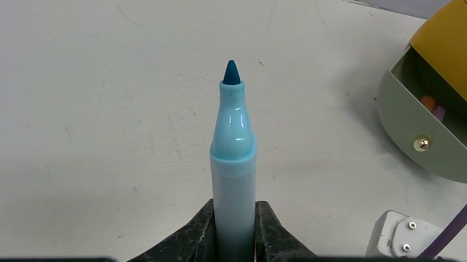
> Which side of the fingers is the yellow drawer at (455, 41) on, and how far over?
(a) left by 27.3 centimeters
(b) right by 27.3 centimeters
(b)
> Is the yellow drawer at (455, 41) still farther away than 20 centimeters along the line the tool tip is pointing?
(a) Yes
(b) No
(a)
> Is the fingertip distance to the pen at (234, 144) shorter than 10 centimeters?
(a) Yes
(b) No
(a)
